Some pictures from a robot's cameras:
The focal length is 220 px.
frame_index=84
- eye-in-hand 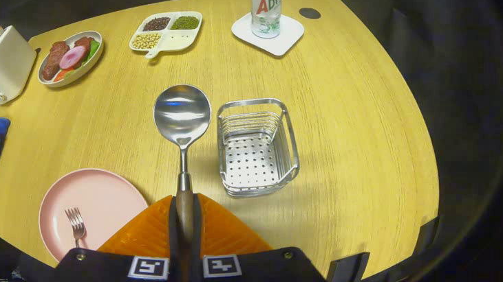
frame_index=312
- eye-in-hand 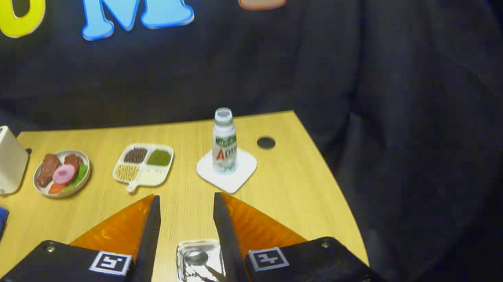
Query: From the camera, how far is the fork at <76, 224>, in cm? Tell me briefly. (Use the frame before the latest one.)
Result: Measured from the camera, the fork at <76, 224> is 24.6 centimeters away.
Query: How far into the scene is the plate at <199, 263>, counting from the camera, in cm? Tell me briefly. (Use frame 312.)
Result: The camera sees the plate at <199, 263> at a depth of 36.4 centimeters.
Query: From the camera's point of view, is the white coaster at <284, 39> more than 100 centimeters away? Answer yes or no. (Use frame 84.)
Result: no
